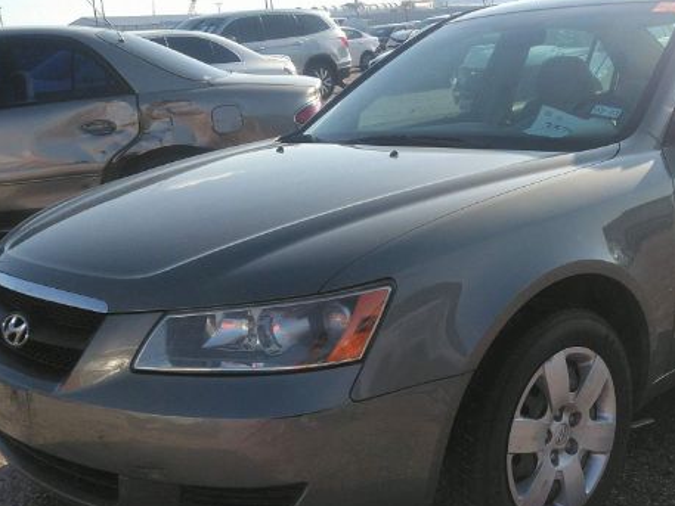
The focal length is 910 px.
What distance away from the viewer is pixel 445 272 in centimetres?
215

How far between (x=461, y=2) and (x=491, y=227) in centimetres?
5191

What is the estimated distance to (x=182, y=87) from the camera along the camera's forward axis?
5932mm

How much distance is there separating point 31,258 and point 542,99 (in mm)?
1678

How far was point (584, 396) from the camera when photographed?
8.12 ft

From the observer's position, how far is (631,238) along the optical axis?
2543 millimetres

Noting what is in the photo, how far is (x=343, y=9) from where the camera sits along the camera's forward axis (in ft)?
258

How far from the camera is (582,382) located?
248 centimetres

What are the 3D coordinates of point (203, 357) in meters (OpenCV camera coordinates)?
(-0.30, 0.24, 2.08)

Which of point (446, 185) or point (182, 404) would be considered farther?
point (446, 185)

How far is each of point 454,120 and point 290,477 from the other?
160 cm

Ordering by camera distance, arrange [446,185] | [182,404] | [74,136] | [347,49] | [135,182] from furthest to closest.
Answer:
[347,49] → [74,136] → [135,182] → [446,185] → [182,404]

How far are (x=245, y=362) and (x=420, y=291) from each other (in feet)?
1.39

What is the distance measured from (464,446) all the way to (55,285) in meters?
1.10

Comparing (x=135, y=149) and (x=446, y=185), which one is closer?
(x=446, y=185)

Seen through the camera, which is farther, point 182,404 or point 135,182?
point 135,182

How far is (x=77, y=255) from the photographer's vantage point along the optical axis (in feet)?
8.11

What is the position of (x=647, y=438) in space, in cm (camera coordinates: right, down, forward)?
(113, 68, 319)

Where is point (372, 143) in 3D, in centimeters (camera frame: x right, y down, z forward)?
(13, -38, 320)

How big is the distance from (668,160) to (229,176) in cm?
138

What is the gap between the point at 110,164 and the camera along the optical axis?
5.76 metres

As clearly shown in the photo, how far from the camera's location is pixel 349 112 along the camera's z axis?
3672 millimetres

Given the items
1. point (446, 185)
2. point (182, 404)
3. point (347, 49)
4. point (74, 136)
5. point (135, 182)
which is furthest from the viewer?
point (347, 49)
